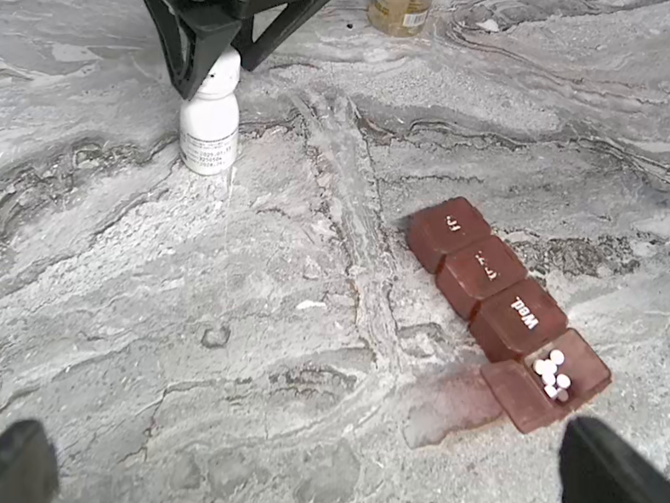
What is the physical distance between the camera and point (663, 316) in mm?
347

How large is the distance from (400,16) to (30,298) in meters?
0.333

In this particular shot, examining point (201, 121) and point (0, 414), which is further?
point (201, 121)

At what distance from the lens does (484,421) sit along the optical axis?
29.2 centimetres

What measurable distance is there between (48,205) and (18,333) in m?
0.072

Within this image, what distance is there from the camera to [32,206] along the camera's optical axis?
0.310m

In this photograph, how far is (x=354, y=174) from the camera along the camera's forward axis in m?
0.367

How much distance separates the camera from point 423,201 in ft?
1.198

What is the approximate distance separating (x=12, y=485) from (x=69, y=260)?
0.231m

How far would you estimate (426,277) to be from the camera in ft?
1.087

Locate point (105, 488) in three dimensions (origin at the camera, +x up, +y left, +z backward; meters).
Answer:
(-0.085, 0.092, -0.245)

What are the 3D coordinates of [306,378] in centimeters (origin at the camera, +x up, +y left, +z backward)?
(-5.3, 1.5, -28.7)

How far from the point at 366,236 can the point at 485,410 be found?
0.105 metres

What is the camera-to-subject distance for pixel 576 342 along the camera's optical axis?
0.299m

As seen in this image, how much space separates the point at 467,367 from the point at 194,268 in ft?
0.485

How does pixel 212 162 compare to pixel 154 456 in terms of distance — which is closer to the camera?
pixel 154 456

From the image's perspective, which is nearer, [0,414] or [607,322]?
[0,414]

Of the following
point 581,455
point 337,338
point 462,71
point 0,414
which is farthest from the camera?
point 462,71

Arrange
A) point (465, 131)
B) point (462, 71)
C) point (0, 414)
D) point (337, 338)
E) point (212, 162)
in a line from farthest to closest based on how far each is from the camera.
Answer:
point (462, 71) > point (465, 131) > point (212, 162) > point (337, 338) > point (0, 414)

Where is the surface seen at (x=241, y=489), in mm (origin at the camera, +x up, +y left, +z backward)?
(-88, 40, -255)

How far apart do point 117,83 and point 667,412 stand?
1.210 feet

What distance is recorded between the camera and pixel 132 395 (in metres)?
0.266

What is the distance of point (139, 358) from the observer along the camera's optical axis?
0.276 metres
